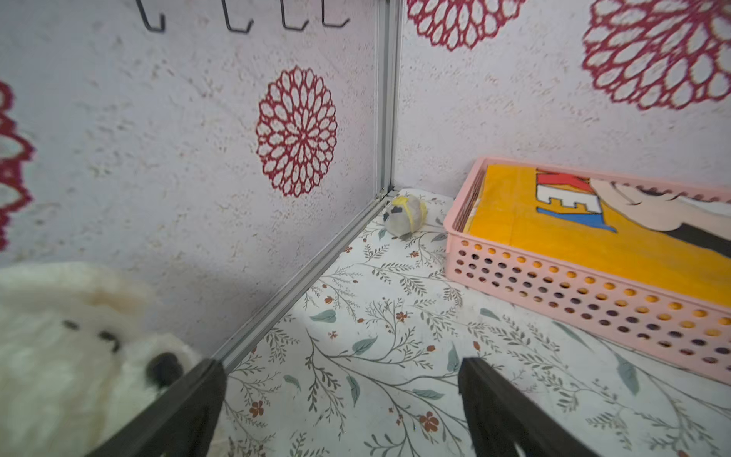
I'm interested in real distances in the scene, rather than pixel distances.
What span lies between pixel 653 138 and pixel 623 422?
1.168 ft

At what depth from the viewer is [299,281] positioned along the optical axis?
378 mm

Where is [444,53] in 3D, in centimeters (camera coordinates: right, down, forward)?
(13.8, -28.9, 45.7)

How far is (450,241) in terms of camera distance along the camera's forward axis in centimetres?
32.4

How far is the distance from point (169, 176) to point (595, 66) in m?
0.552

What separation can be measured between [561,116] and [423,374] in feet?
1.370

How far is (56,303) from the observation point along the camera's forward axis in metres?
0.101

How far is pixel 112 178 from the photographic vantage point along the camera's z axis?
20.8 centimetres

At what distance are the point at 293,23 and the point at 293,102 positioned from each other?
0.279ft

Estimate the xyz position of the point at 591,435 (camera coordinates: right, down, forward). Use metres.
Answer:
(0.191, 0.163, 0.228)

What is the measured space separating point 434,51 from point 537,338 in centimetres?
45.0

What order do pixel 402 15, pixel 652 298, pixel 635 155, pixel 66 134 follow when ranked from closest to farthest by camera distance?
pixel 66 134
pixel 652 298
pixel 635 155
pixel 402 15

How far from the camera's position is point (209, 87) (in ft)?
0.831

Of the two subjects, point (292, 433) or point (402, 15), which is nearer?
point (292, 433)

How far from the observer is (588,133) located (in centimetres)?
40.7

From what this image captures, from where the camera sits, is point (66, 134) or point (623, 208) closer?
point (66, 134)

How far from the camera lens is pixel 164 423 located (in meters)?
0.063

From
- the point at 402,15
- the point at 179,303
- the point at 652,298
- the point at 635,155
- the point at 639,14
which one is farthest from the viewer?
the point at 402,15

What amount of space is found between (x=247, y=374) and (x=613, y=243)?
409 mm

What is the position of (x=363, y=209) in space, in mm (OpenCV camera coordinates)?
(-6, -39, 572)

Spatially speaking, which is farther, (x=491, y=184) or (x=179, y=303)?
(x=491, y=184)

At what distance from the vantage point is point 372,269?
38.3 cm

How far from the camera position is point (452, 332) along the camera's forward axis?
0.302m
